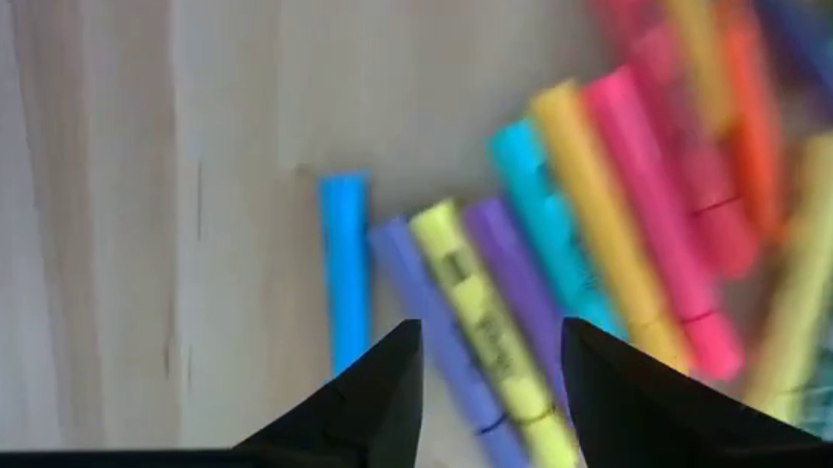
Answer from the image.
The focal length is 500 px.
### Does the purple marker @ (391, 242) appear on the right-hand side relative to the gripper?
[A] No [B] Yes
A

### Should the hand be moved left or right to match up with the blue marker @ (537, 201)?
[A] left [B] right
B

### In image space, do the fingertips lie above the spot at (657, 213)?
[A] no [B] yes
A

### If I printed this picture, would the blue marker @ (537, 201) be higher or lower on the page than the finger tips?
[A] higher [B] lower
A

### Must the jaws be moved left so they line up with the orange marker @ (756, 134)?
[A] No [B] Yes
A

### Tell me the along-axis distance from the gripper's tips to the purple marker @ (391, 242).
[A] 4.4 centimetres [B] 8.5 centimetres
B

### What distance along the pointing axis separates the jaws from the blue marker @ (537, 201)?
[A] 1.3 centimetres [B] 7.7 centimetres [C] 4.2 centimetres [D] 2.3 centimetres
B

